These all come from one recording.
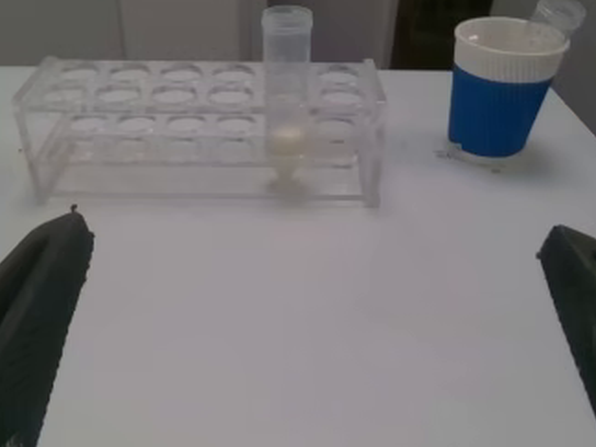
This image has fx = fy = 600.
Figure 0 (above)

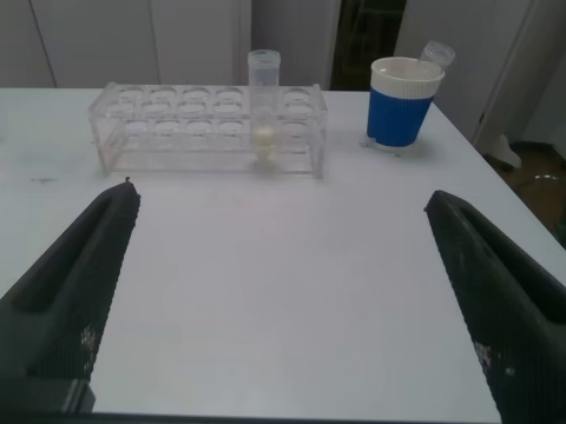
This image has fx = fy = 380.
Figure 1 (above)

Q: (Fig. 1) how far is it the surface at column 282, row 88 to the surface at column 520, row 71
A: Around 149.8 cm, point to point.
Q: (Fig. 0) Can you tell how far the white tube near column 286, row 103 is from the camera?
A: Close to 38.8 cm.
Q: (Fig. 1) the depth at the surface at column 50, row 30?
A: Somewhere near 122.6 cm.
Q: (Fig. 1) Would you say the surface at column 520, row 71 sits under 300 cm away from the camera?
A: yes
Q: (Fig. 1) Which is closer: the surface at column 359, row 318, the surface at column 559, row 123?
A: It's the surface at column 359, row 318.
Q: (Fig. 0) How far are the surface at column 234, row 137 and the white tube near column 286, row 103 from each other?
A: Looks like 3.9 cm.
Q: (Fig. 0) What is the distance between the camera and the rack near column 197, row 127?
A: It's roughly 39.3 cm from the lens.
